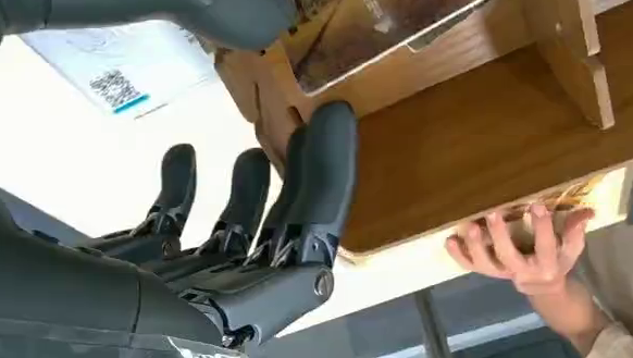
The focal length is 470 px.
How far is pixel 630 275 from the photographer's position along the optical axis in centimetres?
69.2

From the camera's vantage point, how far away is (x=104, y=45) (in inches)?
8.07

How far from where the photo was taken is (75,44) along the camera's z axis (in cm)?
20.1

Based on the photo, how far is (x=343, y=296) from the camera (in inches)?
21.83

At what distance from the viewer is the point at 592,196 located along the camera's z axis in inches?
18.31

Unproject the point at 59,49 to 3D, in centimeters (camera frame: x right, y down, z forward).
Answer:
(-11.5, -5.8, 20.1)

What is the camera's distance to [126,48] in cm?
20.9

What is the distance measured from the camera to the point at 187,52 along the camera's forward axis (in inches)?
8.65

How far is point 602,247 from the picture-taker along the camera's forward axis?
2.436 feet

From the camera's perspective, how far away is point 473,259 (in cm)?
48.7
